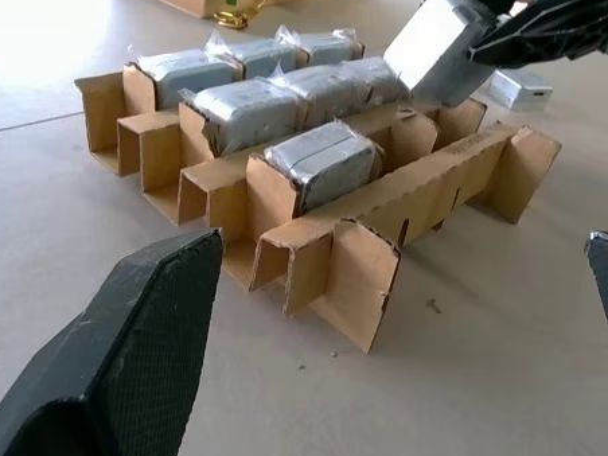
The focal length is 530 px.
Query: Taking the point at (15, 354) as the closer one, how much farther is the point at (339, 136)? I need it in centimetres. Tell me briefly.
Result: 4.4 cm behind.
Query: camera to the point at (483, 27) longer than camera to the point at (501, 275)? Reply YES or NO.
Result: NO
Query: Quick one: depth of the point at (514, 234)? I need it in centimetres. Tell me briefly.
Result: Estimated at 28.4 cm.
Query: Are the camera and the point at (324, 419) more than 30 cm apart? Reply YES or NO.
Result: NO
Query: I'd like the distance from the camera to the point at (519, 221). I need it in centimetres. Tell me briefly.
Result: Roughly 29.6 cm from the viewpoint.
